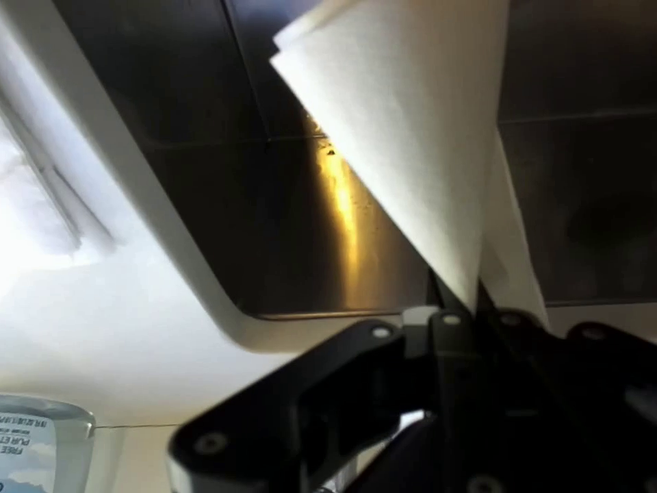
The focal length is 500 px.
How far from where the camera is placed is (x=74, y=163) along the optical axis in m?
0.151

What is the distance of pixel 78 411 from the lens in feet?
1.031

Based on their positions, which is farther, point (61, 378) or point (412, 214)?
point (61, 378)

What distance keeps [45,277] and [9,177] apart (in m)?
0.065

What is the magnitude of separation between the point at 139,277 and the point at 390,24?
5.28 inches

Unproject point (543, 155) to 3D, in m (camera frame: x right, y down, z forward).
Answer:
(0.154, -0.065, 0.350)

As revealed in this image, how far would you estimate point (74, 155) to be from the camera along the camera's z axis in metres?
0.149

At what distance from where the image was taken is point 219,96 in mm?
326

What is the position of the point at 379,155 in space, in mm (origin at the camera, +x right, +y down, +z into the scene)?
(13, -24, 130)

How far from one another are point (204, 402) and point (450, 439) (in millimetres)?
255

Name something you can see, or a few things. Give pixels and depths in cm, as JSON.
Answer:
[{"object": "white sheet", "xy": [422, 123], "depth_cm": 12.4}]

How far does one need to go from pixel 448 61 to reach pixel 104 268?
5.66 inches

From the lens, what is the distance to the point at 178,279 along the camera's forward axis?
0.198 m

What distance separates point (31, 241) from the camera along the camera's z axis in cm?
16.6

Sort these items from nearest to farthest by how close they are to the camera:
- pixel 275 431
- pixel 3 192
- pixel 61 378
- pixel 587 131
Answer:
pixel 275 431
pixel 3 192
pixel 61 378
pixel 587 131

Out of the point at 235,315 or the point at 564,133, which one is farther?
the point at 564,133

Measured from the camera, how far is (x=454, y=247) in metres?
0.137

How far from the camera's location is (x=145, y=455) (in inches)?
13.20
